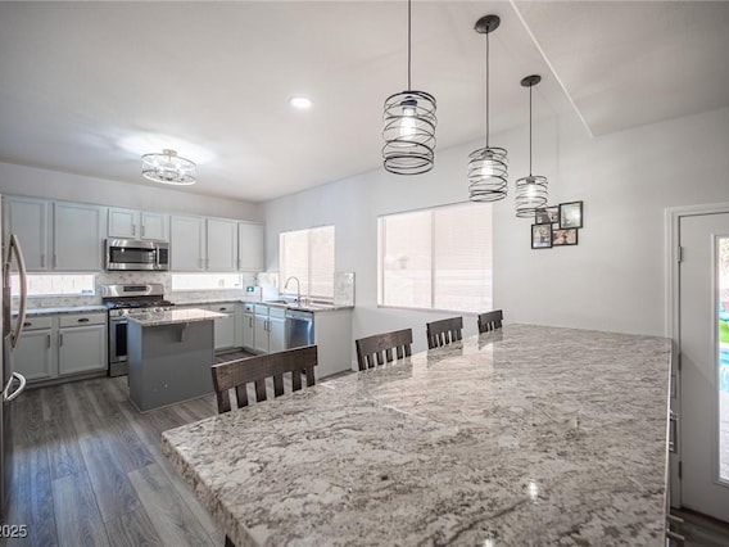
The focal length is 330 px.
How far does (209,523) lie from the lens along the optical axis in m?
1.90

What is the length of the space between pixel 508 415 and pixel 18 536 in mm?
2587

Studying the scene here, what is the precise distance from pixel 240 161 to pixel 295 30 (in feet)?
8.17

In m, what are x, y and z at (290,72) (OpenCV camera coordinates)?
(-0.50, -1.37, 2.29)

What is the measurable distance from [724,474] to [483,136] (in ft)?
10.2

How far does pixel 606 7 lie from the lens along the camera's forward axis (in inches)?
53.4

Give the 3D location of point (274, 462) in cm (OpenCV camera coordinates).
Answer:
(-22, 47, 83)

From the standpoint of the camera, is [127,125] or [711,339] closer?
[711,339]

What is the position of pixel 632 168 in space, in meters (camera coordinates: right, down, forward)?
(2.03, -0.79, 2.53)

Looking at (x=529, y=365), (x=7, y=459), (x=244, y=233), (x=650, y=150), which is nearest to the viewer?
(x=529, y=365)

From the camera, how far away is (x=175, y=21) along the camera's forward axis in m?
1.84

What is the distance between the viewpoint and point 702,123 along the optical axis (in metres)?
2.27

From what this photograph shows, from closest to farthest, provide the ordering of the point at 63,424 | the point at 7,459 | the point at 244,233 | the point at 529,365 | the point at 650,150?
the point at 529,365, the point at 7,459, the point at 650,150, the point at 63,424, the point at 244,233

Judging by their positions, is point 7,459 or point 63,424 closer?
point 7,459

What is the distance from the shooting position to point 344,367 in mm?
4603

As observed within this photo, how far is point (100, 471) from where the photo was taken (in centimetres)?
234

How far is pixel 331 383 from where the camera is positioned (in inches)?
56.9

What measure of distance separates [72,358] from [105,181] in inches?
99.5

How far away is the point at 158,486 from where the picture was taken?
2208mm

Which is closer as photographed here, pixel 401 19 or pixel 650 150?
pixel 401 19

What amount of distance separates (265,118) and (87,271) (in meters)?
3.61

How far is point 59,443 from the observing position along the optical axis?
2.71 m

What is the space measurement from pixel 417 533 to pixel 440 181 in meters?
3.50
